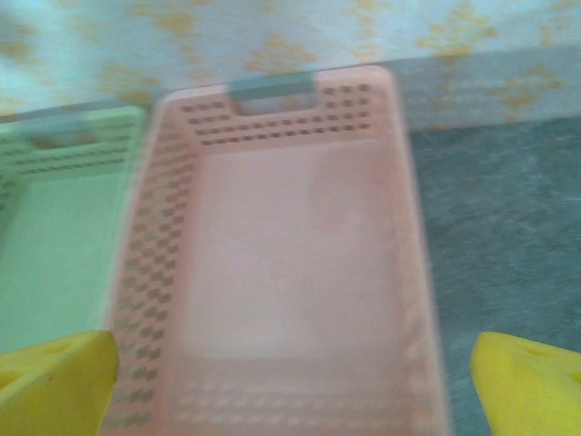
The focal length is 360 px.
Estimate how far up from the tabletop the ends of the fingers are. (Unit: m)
0.201 meters
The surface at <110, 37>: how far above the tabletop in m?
0.143 meters
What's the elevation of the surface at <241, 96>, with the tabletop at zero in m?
0.074 meters
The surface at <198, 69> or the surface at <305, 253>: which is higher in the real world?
the surface at <198, 69>
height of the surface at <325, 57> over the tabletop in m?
0.095 meters
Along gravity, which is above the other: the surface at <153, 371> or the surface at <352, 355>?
the surface at <153, 371>
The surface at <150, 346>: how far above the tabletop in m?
0.032 meters
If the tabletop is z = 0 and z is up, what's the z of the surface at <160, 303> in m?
0.030 meters
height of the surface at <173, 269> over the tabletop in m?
0.018 meters
